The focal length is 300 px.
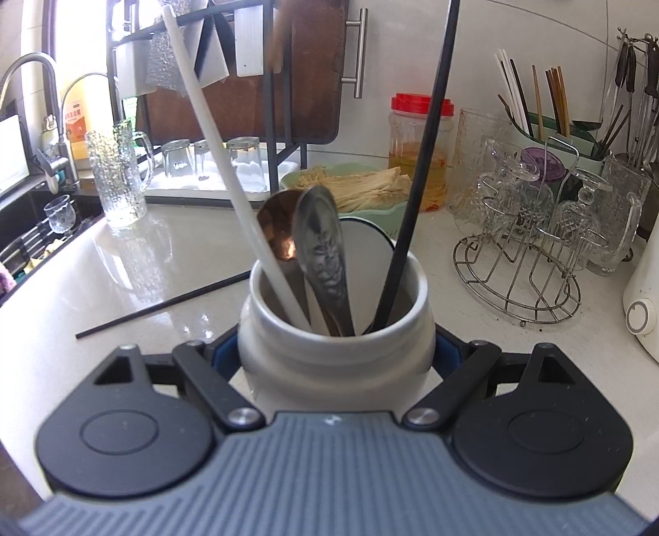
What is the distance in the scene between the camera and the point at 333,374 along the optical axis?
0.083 meters

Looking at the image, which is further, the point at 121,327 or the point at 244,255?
the point at 244,255

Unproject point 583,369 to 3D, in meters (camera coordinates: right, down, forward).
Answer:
(0.235, 0.109, 0.199)

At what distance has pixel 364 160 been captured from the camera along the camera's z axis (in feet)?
1.743

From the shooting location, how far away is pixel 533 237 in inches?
13.43

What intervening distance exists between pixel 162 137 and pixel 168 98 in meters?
0.077

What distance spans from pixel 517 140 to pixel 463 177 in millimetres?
104

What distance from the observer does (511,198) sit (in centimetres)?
29.1

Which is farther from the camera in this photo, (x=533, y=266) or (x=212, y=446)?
(x=533, y=266)

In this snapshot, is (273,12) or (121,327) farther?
(273,12)

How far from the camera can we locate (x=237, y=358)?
10.4cm

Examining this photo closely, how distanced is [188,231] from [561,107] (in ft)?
1.857

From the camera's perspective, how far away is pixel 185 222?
0.408 meters

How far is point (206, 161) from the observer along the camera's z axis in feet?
1.508

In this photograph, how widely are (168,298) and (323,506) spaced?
298 millimetres

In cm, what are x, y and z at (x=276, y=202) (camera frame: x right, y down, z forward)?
(-2.1, -1.8, 10.7)

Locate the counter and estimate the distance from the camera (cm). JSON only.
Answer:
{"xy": [195, 240], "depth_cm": 36.7}

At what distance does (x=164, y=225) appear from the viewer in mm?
402
